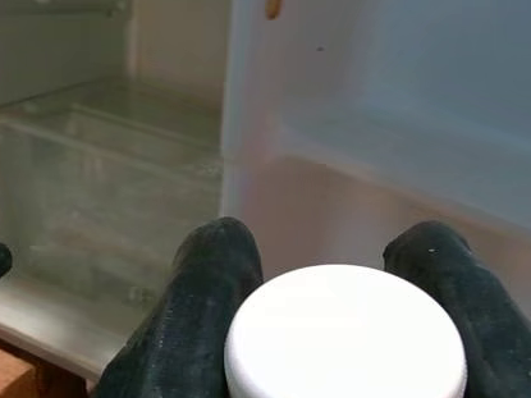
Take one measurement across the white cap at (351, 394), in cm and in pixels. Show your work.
Actual size ~ 2.6 cm
Edges: (230, 394), (462, 394)
Apparent size = 462 - 230 = 232 px
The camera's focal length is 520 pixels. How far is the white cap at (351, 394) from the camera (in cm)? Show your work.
Distance from the camera = focal length * actual size / apparent size = 520 * 2.6 / 232 = 5.8 cm
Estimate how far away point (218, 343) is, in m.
0.064
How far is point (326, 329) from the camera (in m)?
0.063
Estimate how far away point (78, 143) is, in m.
0.575
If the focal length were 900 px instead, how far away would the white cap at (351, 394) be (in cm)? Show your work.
Distance from the camera = focal length * actual size / apparent size = 900 * 2.6 / 232 = 10.1 cm
